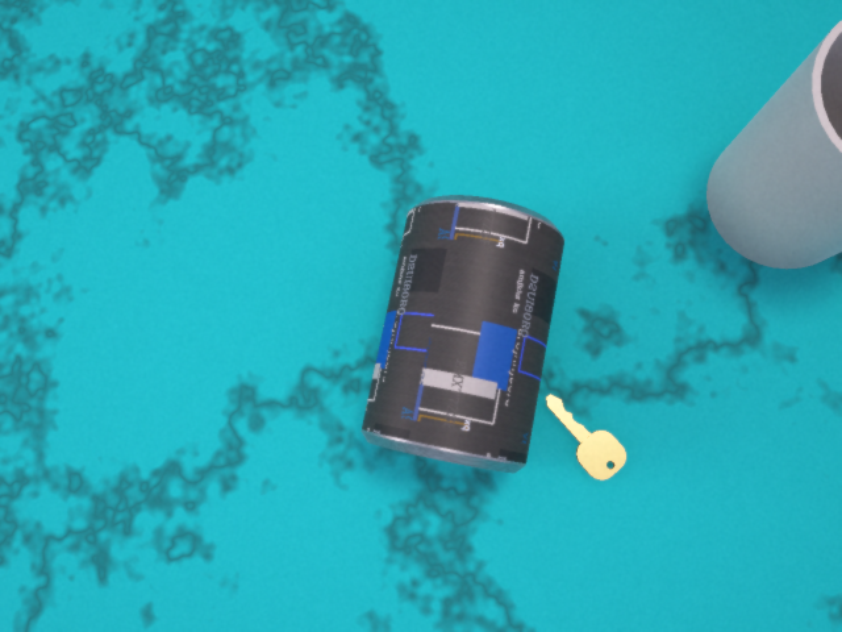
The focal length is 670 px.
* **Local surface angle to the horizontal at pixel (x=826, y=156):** 90°
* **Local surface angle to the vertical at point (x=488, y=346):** 72°
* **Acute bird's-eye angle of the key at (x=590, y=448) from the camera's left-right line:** 49°
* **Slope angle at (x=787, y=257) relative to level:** 90°
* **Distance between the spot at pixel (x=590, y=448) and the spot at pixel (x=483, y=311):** 10.3 centimeters
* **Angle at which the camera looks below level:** 79°
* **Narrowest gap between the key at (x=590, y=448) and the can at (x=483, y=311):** 1.9 centimeters
